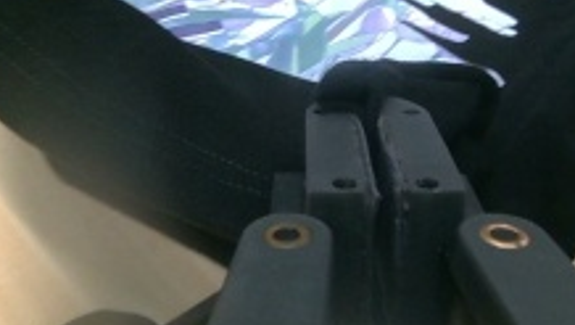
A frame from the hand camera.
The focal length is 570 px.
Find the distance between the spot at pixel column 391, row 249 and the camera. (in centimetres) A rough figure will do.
8cm.
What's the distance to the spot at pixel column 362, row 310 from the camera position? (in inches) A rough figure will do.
3in.
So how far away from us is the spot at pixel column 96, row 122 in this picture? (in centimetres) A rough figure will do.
14cm.
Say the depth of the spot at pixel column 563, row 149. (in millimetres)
150mm.
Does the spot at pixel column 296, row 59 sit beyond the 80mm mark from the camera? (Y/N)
Y.
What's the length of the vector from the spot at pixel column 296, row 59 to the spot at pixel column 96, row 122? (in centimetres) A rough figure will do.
7cm.
